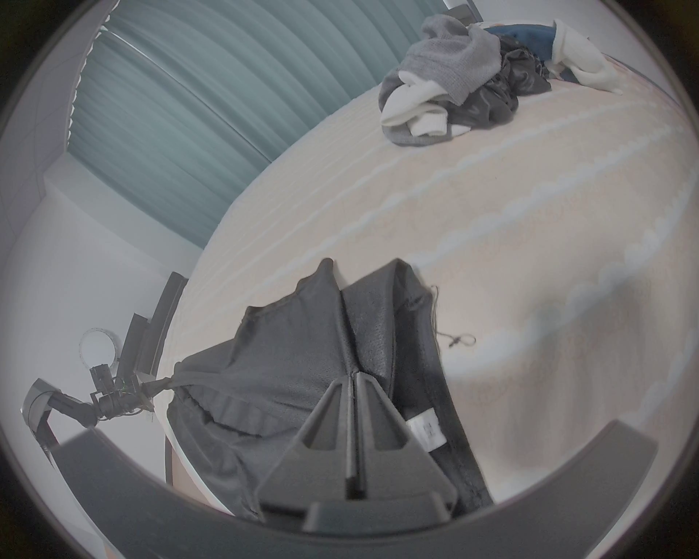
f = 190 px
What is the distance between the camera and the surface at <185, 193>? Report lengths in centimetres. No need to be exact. Roughly 141 centimeters from the viewpoint.
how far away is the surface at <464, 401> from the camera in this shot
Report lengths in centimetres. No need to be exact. Close to 8 centimeters.
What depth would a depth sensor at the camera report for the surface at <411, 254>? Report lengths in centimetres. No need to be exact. 14 centimeters.
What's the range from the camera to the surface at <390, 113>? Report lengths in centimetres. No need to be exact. It's 19 centimeters away.
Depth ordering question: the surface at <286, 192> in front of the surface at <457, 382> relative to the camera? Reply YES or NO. NO
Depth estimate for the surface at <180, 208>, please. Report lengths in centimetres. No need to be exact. Somewhere near 156 centimeters.
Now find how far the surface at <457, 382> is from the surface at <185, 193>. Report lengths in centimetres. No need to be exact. 235 centimeters or so.
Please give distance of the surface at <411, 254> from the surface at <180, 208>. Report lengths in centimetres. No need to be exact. I'd say 248 centimeters.
